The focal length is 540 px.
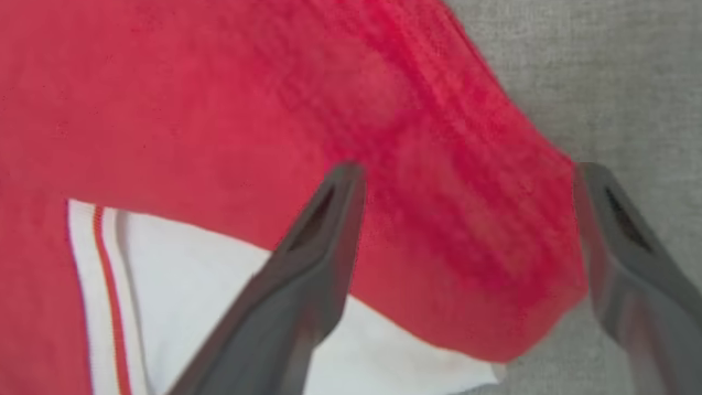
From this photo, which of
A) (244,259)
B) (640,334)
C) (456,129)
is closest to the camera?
(640,334)

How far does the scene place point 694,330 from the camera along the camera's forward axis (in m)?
0.065

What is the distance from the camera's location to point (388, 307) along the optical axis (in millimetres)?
165

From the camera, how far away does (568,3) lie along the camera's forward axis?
0.439 feet

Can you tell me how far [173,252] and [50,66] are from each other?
2.48 inches

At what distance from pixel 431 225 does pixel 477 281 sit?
21mm

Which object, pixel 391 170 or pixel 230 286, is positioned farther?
pixel 230 286

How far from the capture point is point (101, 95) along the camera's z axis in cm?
16.6

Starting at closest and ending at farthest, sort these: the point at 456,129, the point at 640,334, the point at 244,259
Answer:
1. the point at 640,334
2. the point at 456,129
3. the point at 244,259

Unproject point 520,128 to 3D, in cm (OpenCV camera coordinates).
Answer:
(4.6, -1.9, 14.2)

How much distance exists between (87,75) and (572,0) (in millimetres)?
137

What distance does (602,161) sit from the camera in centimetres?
13.9

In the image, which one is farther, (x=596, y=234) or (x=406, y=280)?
(x=406, y=280)

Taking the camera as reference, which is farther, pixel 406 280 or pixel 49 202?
pixel 49 202

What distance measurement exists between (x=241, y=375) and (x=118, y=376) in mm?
139

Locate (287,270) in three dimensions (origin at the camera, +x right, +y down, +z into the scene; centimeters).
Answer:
(-0.9, 1.1, 8.4)

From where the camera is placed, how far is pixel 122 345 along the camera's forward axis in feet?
0.620

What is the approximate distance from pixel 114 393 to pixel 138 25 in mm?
116

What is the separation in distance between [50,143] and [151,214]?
1.38 inches

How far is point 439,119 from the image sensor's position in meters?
0.147

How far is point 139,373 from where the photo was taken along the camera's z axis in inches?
7.52

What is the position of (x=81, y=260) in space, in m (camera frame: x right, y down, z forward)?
(-0.081, 0.018, 0.185)

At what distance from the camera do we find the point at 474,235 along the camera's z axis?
152mm
